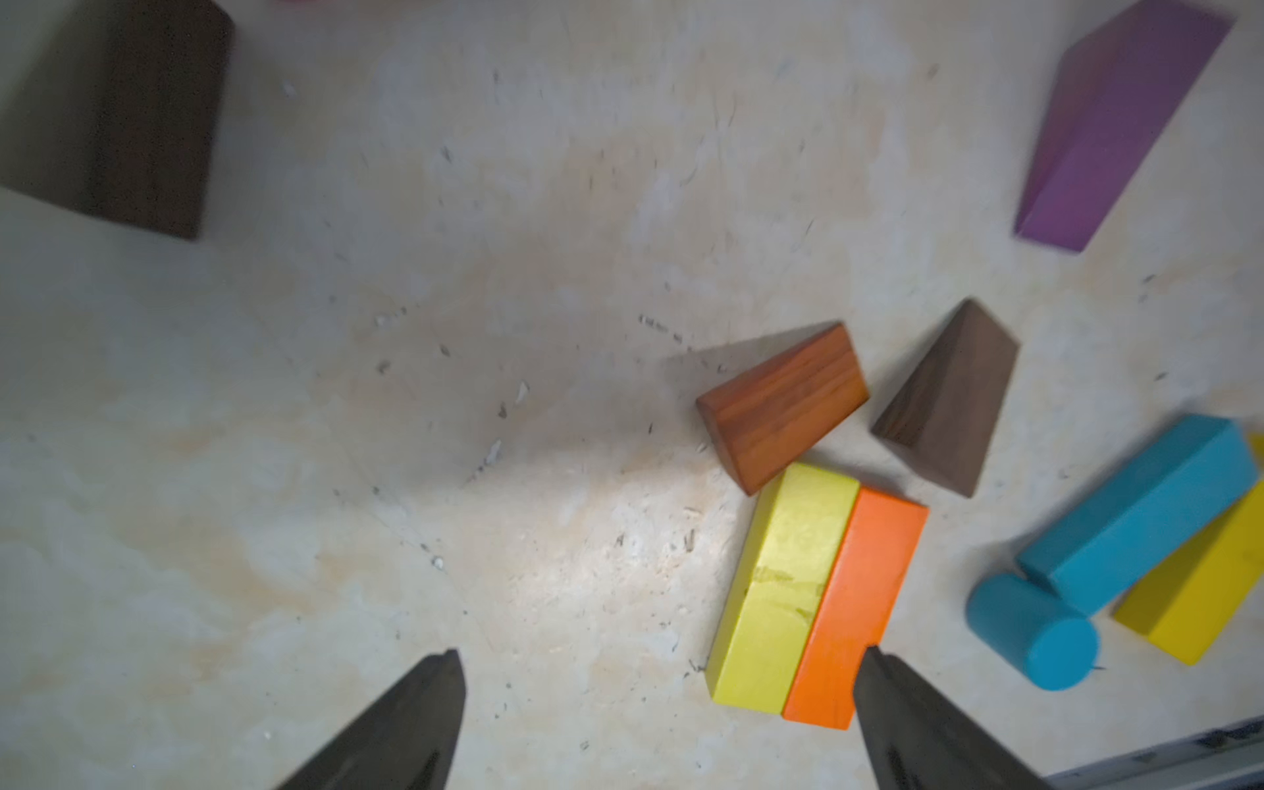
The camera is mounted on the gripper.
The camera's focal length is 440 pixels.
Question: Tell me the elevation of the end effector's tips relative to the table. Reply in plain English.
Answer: I'd estimate 6.7 centimetres.

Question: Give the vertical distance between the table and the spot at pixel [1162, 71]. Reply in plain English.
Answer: Its height is 2.0 centimetres.

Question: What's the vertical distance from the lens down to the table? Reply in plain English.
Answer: The camera is at 15.1 centimetres.

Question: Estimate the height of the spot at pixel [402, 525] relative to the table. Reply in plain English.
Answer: Its height is 0.0 centimetres.

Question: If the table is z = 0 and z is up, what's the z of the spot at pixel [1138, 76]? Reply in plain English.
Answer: Its height is 1.9 centimetres.

